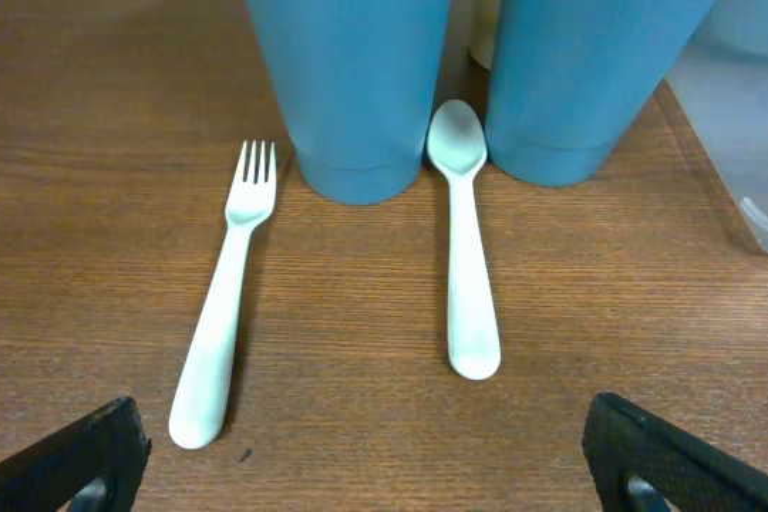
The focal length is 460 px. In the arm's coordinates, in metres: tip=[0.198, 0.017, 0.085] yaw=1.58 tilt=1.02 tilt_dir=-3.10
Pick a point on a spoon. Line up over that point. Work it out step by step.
Spoon: at (458, 151)
Spot straight below the gripper: (376, 479)
Error right in the image ~ 0.045 m
Error up in the image ~ 0.164 m
Image right, in the arm's axes = (cos(yaw), sin(yaw)) = (cos(1.58), sin(1.58)) = (-0.009, 1.000)
Image up, in the arm's axes = (-sin(yaw), cos(yaw)) = (-1.000, -0.009)
Move = error right * image right + error up * image up = 0.045 * (-0.009, 1.000) + 0.164 * (-1.000, -0.009) = (-0.164, 0.044) m
Goal = tip + move = (0.198, 0.017) + (-0.164, 0.044) = (0.034, 0.061) m
Length of the move = sqrt((-0.164)**2 + 0.044**2) = 0.170 m
Lined up before moving (within 0.02 m)? 0.170 >= 0.02, so no
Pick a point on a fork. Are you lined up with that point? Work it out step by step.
Fork: at (202, 391)
Spot straight below the gripper: (376, 479)
Error right in the image ~ -0.072 m
Error up in the image ~ 0.031 m
Image right, in the arm's axes = (cos(yaw), sin(yaw)) = (cos(1.58), sin(1.58)) = (-0.009, 1.000)
Image up, in the arm's axes = (-sin(yaw), cos(yaw)) = (-1.000, -0.009)
Move = error right * image right + error up * image up = -0.072 * (-0.009, 1.000) + 0.031 * (-1.000, -0.009) = (-0.030, -0.072) m
Goal = tip + move = (0.198, 0.017) + (-0.030, -0.072) = (0.168, -0.055) m
Length of the move = sqrt((-0.030)**2 + (-0.072)**2) = 0.078 m
Lined up (within 0.02 m)? 0.078 >= 0.02, so no
